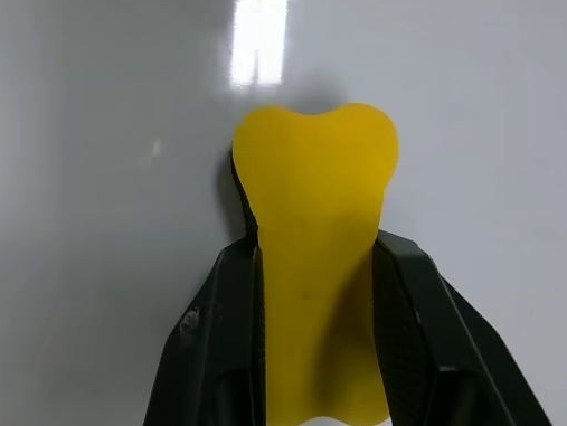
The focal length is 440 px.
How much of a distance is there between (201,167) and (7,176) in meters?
0.041

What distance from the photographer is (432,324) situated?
0.068 metres

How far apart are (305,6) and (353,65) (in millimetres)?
18

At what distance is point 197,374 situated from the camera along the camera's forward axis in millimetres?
61

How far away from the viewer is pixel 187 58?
0.097m

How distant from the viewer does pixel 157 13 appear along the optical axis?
94 mm

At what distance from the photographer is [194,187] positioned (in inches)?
3.96

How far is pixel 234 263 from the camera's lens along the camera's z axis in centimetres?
8.0

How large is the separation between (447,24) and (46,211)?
10.6 cm

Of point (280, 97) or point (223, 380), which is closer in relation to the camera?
point (223, 380)

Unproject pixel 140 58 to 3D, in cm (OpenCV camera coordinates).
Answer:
(-3.1, -3.4, 9.4)

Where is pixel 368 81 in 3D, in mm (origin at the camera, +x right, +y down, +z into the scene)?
(21, -33, 109)

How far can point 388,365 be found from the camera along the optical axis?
8.0cm

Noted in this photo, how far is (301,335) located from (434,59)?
7.7cm

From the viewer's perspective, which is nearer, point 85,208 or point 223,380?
point 223,380

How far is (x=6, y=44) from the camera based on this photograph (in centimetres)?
8.7

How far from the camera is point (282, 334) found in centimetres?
9.0

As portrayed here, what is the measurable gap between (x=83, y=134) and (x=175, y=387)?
59 millimetres

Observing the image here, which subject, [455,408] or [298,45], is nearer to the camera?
[455,408]

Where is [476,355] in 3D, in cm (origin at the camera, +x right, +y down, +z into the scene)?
(2.8, 2.1, 6.5)

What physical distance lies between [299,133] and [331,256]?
0.025 meters
